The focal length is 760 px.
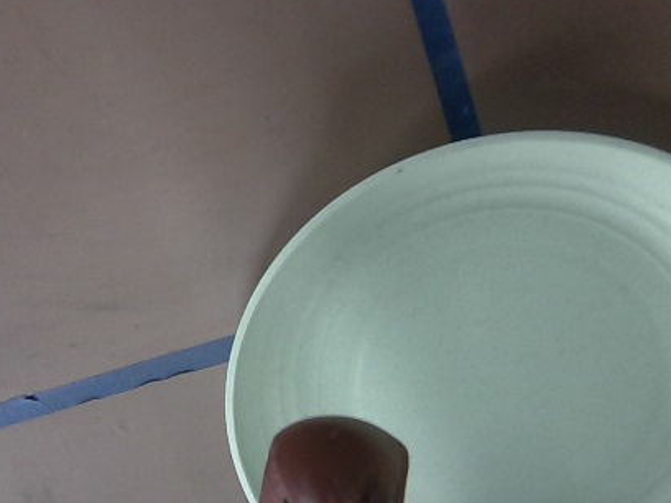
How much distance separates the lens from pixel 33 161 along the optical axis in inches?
10.48

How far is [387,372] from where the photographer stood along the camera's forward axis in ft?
0.934

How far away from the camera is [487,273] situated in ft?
0.887

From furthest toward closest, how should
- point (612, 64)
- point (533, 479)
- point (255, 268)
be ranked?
point (533, 479) > point (255, 268) > point (612, 64)

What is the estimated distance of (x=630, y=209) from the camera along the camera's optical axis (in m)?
0.258

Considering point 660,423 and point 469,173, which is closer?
point 469,173

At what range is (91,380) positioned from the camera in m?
0.294

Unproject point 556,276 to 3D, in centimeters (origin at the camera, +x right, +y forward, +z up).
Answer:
(7.6, 27.0, -0.9)

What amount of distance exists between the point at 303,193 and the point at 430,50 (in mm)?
63

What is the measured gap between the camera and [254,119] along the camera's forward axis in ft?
0.847

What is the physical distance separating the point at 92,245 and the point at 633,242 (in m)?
0.190

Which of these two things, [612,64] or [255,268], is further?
[255,268]

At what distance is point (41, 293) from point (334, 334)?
0.369 feet

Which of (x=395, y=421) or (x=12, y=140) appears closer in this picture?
(x=12, y=140)

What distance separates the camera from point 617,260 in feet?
0.876

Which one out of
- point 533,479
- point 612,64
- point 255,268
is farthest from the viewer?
point 533,479

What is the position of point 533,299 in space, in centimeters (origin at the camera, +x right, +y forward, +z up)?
(6.9, 27.3, -1.7)

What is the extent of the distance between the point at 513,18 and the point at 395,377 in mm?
131

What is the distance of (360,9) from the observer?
0.805 feet

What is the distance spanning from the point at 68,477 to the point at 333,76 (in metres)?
0.197

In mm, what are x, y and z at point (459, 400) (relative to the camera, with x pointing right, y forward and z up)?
(46, 287, -56)

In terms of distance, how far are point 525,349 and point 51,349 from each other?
0.180 meters

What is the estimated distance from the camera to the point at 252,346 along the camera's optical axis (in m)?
0.264
